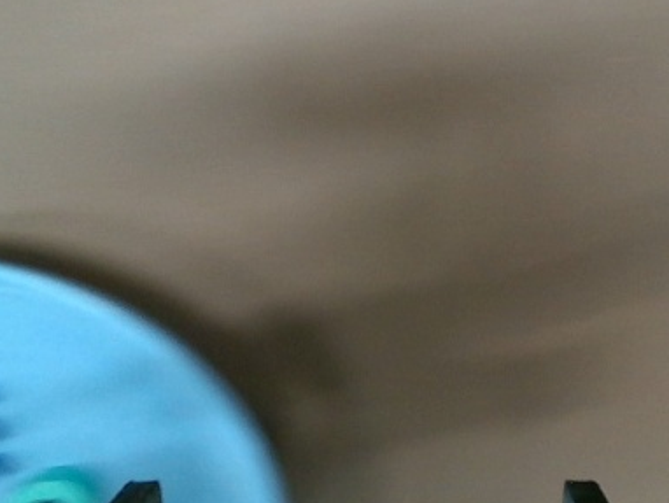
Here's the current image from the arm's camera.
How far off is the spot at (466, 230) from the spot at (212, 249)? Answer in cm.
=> Going straight from the spot at (212, 249) to the spot at (466, 230) covers 8.0 centimeters.
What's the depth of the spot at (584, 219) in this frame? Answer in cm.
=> Along the camera's viewing axis, the spot at (584, 219) is 20.8 centimeters out.
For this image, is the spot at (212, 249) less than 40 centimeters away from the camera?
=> yep
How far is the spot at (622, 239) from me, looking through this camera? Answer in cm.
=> The distance between the camera and the spot at (622, 239) comes out to 21.0 centimeters.
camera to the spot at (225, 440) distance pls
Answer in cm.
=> The spot at (225, 440) lies at roughly 22.3 centimeters from the camera.
